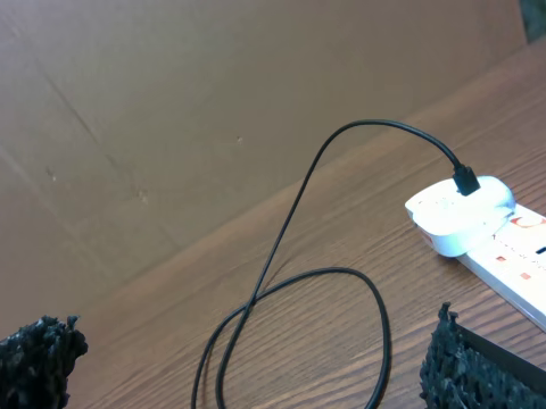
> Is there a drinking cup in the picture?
No, there isn't one.
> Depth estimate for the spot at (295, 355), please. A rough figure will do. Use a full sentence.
The spot at (295, 355) lies at roughly 33 cm from the camera.
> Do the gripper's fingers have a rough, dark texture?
Yes, they do.
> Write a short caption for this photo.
A black cable runs from a white plug on a power strip and loops across a wood-grain surface.
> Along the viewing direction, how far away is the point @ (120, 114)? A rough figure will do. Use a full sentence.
From the lens, the point @ (120, 114) is about 56 cm away.
